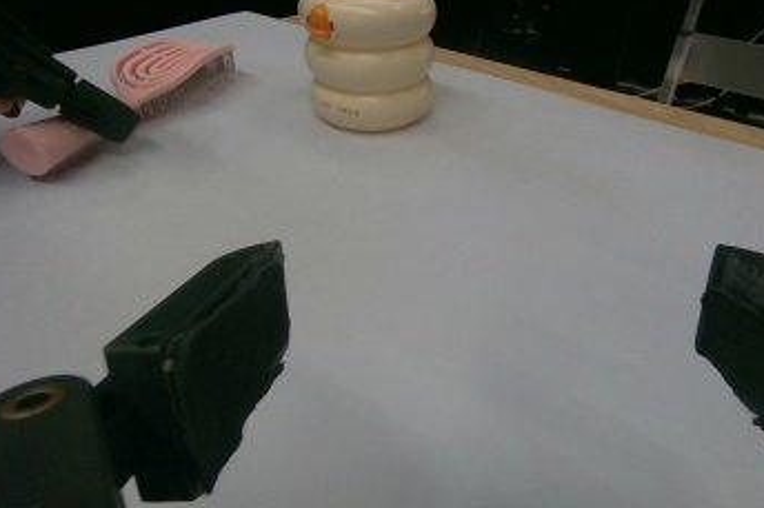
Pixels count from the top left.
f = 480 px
[request] How broad is the pink handle?
[reply] about 28 mm
[request] How far into the scene is the pink handle, counting from the camera?
[reply] about 300 mm
